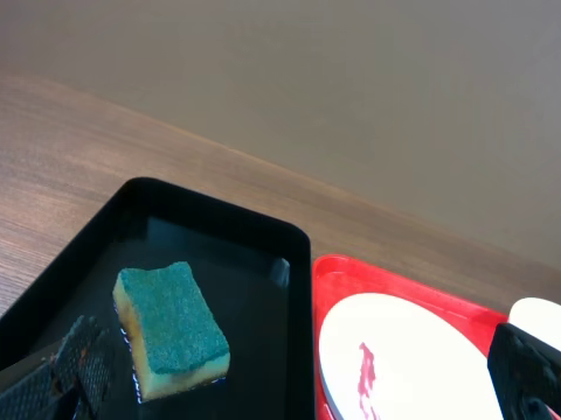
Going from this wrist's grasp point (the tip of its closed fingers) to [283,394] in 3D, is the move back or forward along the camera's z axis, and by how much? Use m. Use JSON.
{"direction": "forward", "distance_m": 0.179}

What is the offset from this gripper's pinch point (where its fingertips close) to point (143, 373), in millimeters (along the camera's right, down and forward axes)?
(-87, 66, 138)

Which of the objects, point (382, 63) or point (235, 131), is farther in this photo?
point (235, 131)

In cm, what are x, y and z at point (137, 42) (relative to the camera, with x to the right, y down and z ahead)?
(-20.2, -23.7, 54.6)

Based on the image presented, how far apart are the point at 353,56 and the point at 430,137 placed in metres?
0.173

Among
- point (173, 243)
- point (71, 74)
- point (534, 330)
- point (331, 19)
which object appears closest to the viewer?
point (173, 243)

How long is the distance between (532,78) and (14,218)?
646mm

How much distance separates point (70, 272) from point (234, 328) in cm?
12.9

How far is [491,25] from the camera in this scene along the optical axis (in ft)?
1.616

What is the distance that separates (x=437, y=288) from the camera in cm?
47.5

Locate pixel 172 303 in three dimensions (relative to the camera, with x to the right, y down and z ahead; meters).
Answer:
(-0.076, 0.067, 0.273)

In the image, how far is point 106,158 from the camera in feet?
1.501

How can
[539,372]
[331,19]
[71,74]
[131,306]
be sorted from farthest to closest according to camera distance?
[71,74] → [331,19] → [131,306] → [539,372]

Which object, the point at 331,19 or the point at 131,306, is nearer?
the point at 131,306

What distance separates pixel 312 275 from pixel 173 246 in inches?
5.52

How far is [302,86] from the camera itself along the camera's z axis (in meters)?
0.556

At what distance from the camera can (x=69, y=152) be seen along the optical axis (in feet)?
1.442

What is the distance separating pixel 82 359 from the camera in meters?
0.086

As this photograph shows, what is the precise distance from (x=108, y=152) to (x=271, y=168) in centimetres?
23.4

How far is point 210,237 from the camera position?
1.307ft

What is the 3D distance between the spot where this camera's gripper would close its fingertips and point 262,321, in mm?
241

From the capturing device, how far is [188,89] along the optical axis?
0.572 m

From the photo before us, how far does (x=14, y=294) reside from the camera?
27.1cm

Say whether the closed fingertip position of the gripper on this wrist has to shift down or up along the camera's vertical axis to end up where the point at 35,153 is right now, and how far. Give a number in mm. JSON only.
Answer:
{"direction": "up", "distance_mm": 94}

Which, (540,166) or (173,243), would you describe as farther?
(540,166)

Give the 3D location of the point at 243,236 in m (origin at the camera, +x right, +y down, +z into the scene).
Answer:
(-0.038, 0.028, 0.401)

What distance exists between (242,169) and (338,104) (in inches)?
6.81
